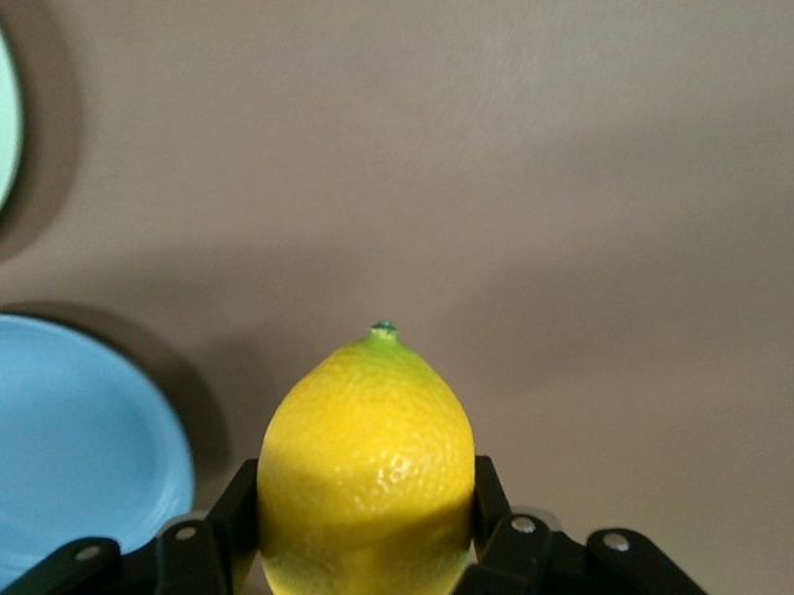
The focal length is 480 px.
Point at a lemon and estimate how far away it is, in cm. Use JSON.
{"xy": [365, 474], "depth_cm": 12.1}
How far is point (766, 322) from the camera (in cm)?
29.8
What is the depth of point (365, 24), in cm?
23.7
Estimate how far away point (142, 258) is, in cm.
26.1
